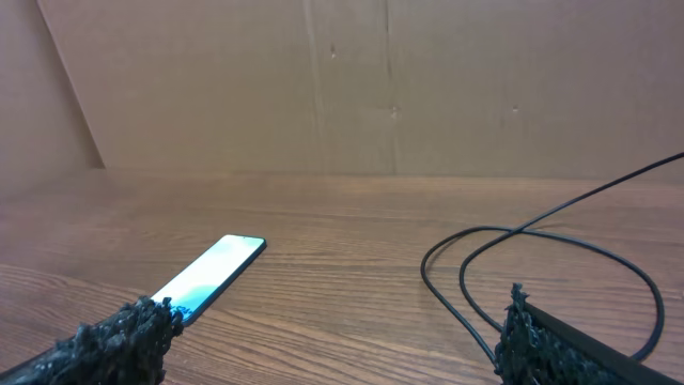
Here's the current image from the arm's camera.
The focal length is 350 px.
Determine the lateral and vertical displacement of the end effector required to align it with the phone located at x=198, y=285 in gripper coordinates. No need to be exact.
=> Move the gripper 7 in to the left and 8 in down.
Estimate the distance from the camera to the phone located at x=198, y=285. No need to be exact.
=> It's roughly 16 in from the lens.
